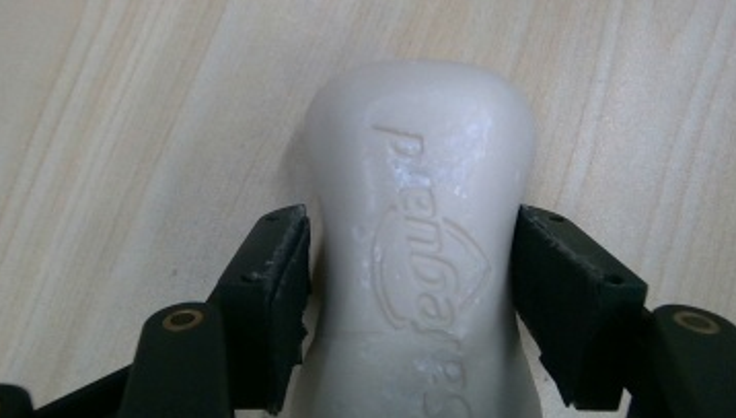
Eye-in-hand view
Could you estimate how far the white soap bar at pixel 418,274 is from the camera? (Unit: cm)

Depth: 7.3 cm.

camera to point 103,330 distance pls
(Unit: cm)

It's about 11.7 cm away.

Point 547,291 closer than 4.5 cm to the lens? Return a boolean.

False

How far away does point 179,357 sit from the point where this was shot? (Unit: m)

Depth: 0.057 m.

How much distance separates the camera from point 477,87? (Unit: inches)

Estimated at 3.2 in.

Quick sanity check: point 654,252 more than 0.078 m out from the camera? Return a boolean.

True

